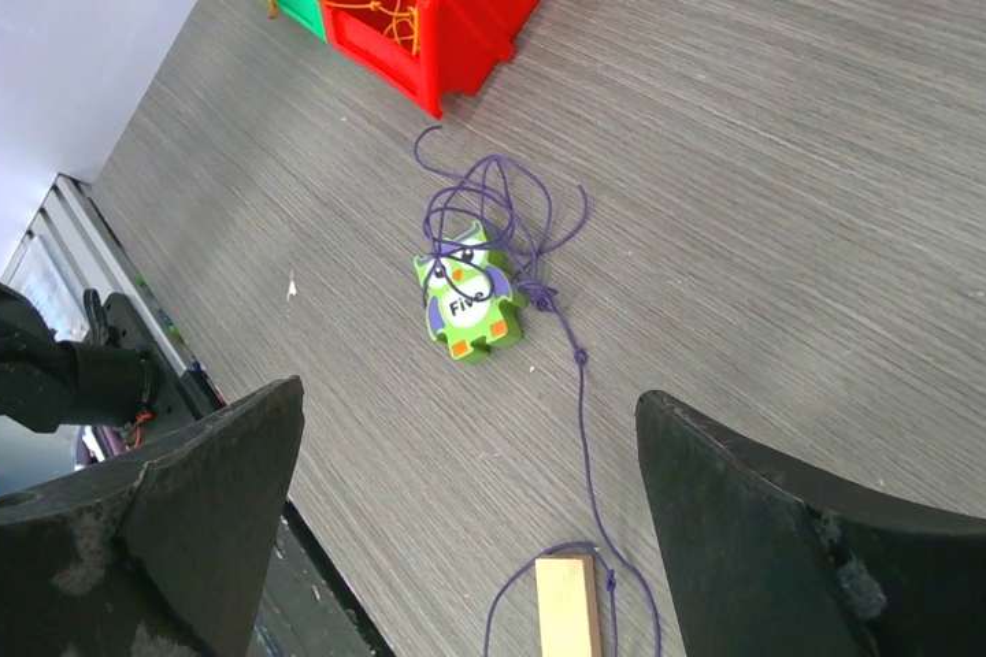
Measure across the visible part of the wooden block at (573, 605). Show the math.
Actual span ≈ 2.7 cm
Edges: (539, 609), (596, 604)
Span in the image = sqrt((596 - 539)^2 + (609 - 604)^2) = 57 px
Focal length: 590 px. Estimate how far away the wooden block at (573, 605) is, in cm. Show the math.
Distance = focal length * actual span / span in the image = 590 * 2.7 / 57 = 27.9 cm
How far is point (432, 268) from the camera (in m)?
0.334
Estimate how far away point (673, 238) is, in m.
0.289
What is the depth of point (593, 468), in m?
0.289
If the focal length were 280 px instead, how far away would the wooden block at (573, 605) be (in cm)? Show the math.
Distance = focal length * actual span / span in the image = 280 * 2.7 / 57 = 13.3 cm
